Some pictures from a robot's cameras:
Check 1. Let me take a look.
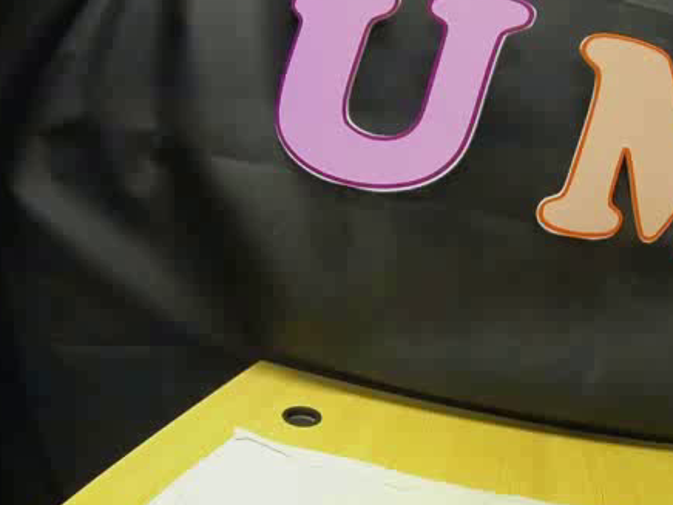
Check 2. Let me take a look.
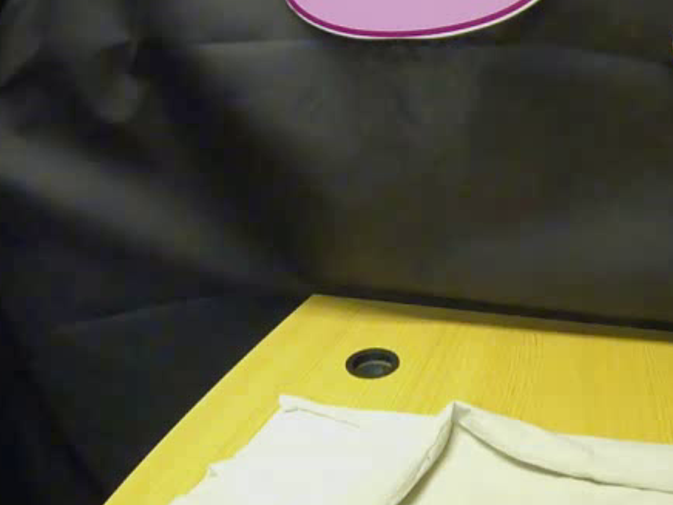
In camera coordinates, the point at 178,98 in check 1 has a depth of 69.0 cm.
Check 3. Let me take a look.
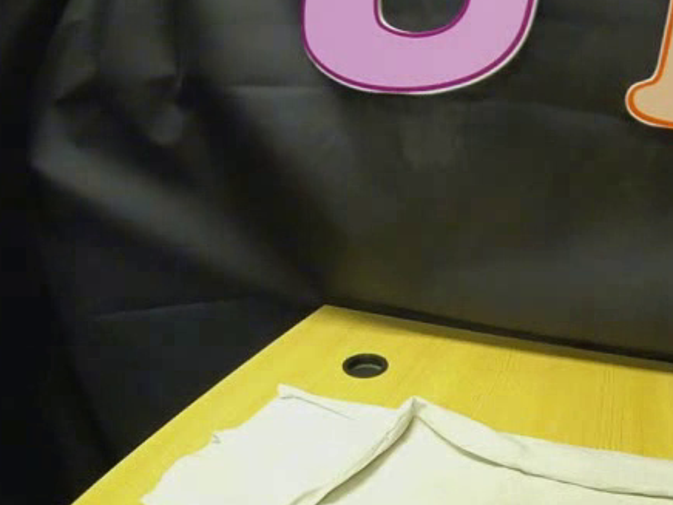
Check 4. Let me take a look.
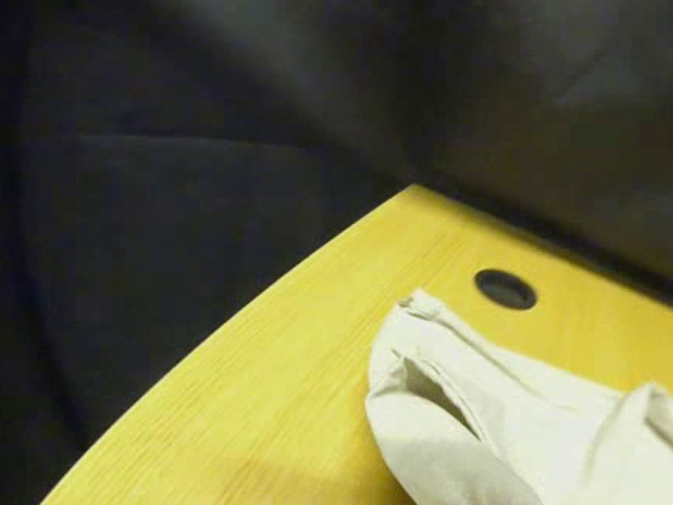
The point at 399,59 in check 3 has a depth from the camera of 46.1 cm.
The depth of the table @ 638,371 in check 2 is 37.3 cm.
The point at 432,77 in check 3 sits 45.2 cm from the camera.
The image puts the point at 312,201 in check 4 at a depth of 49.6 cm.
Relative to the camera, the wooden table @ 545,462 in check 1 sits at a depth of 48.1 cm.
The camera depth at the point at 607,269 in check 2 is 40.9 cm.
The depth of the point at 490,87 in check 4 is 38.7 cm.
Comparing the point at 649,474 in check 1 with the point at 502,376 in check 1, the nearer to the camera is the point at 649,474 in check 1.
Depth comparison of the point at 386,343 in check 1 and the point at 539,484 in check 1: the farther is the point at 386,343 in check 1.
